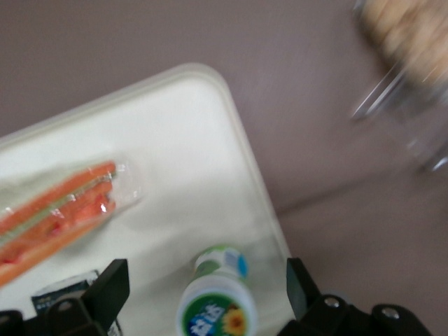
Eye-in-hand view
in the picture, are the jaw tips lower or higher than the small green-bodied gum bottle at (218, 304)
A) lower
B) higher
B
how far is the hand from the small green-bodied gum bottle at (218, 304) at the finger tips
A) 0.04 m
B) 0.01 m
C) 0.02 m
A
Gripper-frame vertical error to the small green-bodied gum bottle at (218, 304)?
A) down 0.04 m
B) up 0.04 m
A
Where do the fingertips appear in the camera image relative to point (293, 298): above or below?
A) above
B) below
A
